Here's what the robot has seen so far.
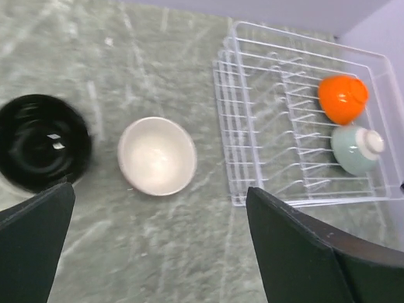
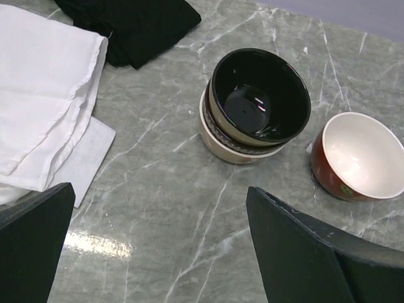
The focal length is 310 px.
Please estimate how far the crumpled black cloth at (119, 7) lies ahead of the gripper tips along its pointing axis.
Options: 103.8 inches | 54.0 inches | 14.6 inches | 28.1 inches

14.6 inches

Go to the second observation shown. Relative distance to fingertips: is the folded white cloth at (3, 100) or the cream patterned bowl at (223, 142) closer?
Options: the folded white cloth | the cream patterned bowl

the cream patterned bowl

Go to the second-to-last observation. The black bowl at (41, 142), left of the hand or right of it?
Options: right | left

left

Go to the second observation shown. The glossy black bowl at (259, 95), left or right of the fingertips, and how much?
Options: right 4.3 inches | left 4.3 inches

right 4.3 inches

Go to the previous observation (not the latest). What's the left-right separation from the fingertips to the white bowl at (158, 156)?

Left 0.7 inches.

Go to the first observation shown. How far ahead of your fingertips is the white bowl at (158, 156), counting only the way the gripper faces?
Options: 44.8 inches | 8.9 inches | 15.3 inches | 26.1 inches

8.9 inches

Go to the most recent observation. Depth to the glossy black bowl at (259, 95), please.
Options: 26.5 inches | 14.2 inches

14.2 inches

